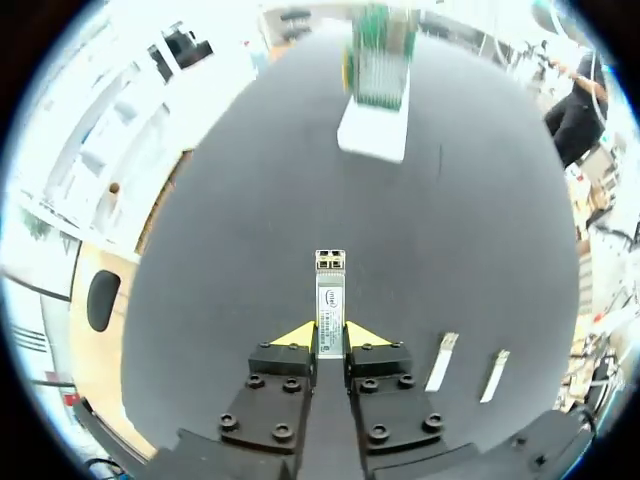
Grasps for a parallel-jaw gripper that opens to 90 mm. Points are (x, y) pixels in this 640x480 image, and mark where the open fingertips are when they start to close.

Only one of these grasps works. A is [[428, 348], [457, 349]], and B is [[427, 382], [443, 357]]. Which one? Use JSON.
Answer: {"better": "A", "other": "too_narrow"}

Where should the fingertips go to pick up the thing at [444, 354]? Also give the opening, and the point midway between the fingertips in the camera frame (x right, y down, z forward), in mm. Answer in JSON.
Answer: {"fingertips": [[422, 361], [453, 363]], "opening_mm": 36, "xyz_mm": [102, 111, 155]}

